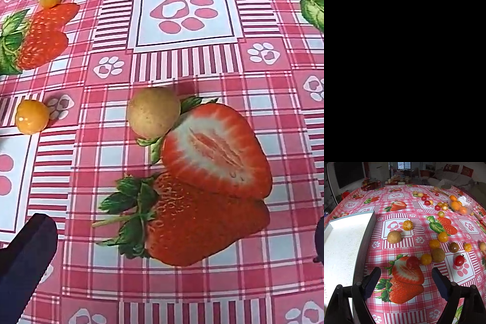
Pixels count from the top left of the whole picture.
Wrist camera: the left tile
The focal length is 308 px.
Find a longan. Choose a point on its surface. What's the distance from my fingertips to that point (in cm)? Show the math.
Where the fingertips would meet: pixel (187, 213), depth ≈ 12.9 cm
Longan: pixel (154, 113), depth ≈ 14.9 cm
Ahead = object depth − fingertip depth = 14.9 − 12.9 = 2.0 cm
Right of the fingertips ≈ -1.6 cm
Down from the fingertips ≈ -4.4 cm
Total distance = √(ahead² + right² + down²) = √(2.0² + (-1.6)² + (-4.4)²) = 5.1 cm
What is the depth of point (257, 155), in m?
0.150
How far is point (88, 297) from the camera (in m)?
0.123
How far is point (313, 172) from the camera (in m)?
0.143
